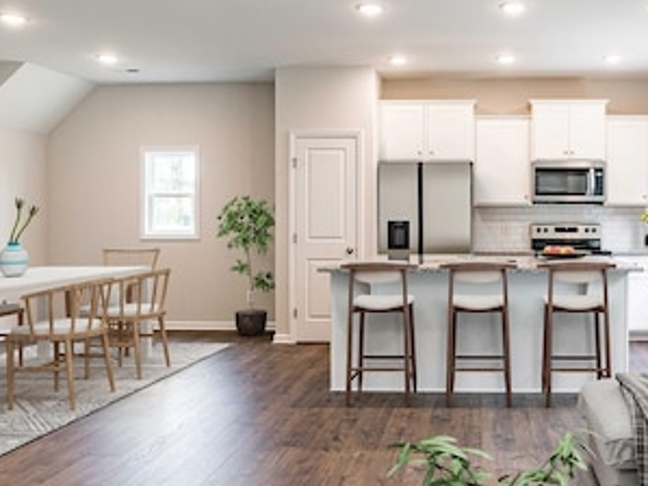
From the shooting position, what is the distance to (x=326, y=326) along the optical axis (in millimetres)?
6857

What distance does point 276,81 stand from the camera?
22.8ft

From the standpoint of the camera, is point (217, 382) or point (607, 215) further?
point (607, 215)

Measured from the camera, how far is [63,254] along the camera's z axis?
842cm

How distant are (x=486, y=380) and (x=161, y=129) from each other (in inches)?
195

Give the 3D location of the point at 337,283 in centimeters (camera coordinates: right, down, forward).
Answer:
(11, 27, 480)

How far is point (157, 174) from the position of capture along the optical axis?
8175 mm

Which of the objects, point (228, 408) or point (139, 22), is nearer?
point (228, 408)

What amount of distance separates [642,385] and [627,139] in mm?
4482

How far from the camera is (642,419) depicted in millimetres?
2449

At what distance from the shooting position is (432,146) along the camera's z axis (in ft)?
22.3

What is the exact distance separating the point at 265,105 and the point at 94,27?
2.33 metres

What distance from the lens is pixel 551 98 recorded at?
686cm

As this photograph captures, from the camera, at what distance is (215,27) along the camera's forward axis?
5.56m

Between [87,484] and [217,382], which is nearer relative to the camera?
[87,484]

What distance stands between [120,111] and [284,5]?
3.83 metres

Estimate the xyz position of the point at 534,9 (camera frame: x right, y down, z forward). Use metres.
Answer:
(1.46, -1.62, 4.63)

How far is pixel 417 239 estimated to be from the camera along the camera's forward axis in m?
6.68

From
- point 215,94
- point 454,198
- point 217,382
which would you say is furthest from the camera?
point 215,94

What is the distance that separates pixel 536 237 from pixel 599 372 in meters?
2.71

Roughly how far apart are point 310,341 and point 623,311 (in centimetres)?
330

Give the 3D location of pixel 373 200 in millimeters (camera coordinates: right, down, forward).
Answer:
(506, -411, 6793)

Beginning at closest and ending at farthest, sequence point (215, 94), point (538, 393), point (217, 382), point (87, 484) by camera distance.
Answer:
1. point (87, 484)
2. point (538, 393)
3. point (217, 382)
4. point (215, 94)
